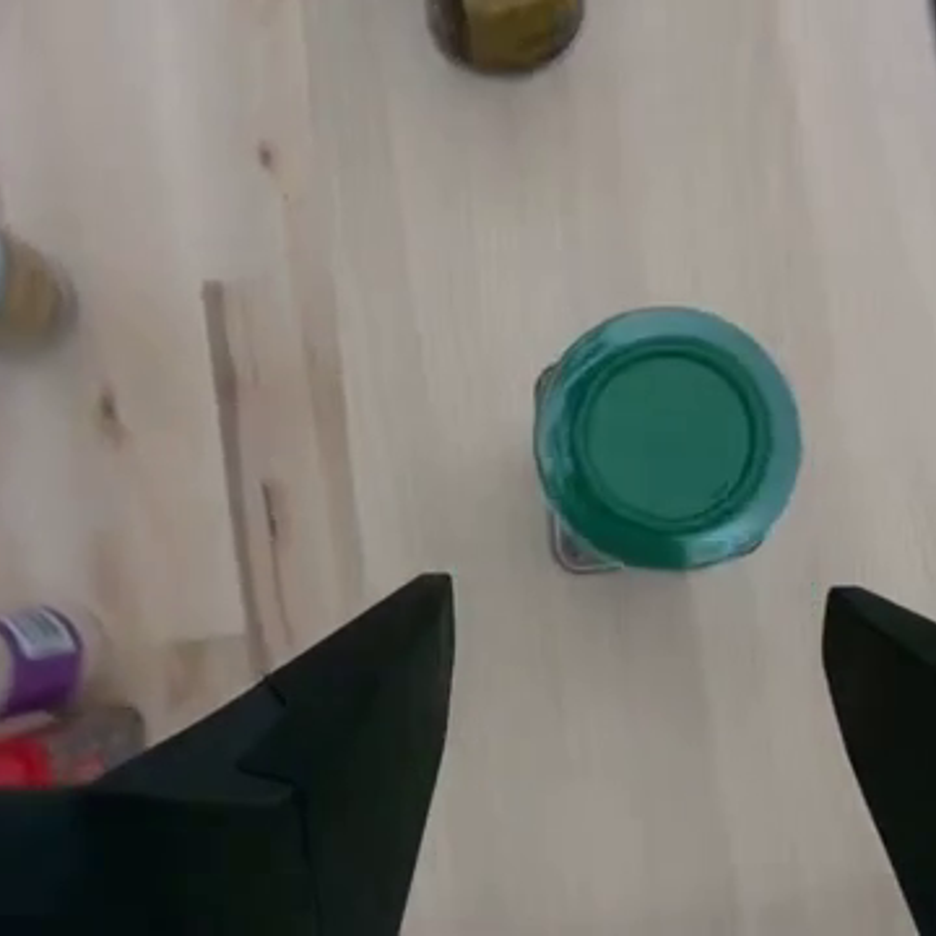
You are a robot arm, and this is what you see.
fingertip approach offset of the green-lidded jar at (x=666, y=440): 0.04 meters.
